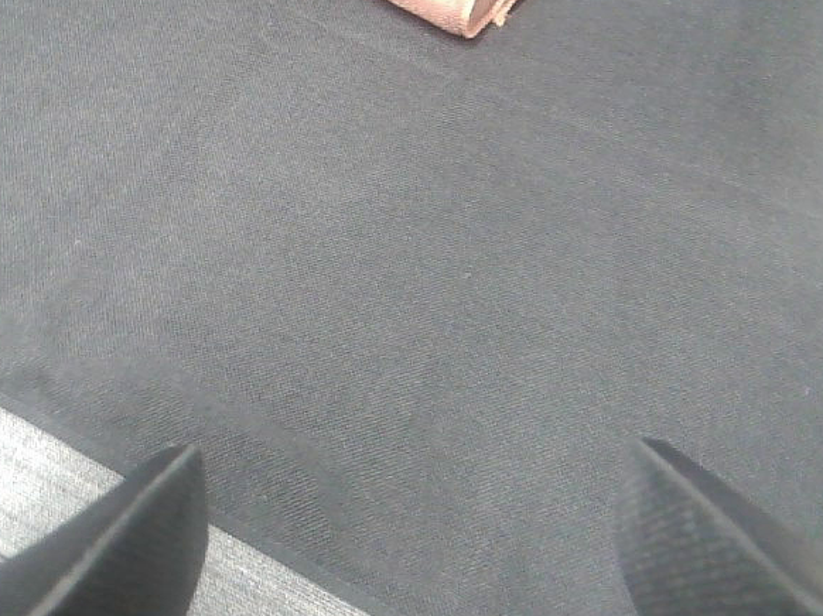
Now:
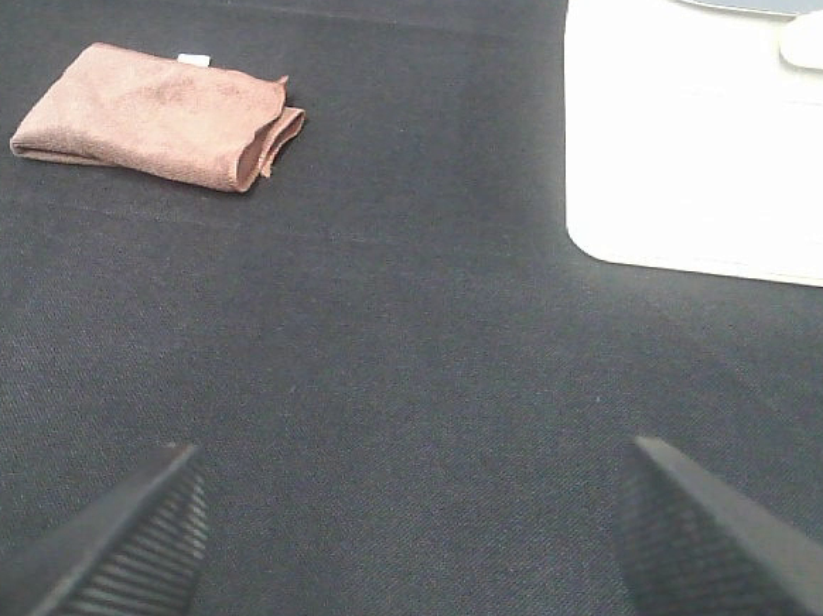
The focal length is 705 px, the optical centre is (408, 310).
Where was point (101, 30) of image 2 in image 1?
out of view
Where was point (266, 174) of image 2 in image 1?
[499, 22]
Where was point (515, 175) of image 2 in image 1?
[791, 93]
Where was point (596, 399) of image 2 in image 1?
[803, 389]
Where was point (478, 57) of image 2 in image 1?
out of view
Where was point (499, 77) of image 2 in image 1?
out of view
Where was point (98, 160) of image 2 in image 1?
out of view
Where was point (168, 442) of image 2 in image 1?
[333, 293]
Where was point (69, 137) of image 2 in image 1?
out of view
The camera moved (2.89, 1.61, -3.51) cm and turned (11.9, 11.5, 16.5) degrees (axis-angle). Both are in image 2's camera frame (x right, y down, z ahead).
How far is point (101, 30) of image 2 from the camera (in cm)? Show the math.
Same point in image 1: out of view, so can't triangulate
Depth by eye ~ 65.2 cm
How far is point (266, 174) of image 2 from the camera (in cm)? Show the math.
Same point in image 1: (499, 22)
Lens distortion: small
Corrected for the turn = (499, 22) rotated by (-11.9, -11.5, -16.5) degrees = (297, 186)
Parallax in x = 297 - 266 = 31 px
Pixels from centre = 297 - 408 = -111 px
Depth = (focal length * move right - pixels from centre * move ahead) / parallax = (705 * 2.89 - (-111) * (-3.51)) / 31 = (2037.45 - 389.61) / 31 = 1647.84 / 31 = 53.2 cm
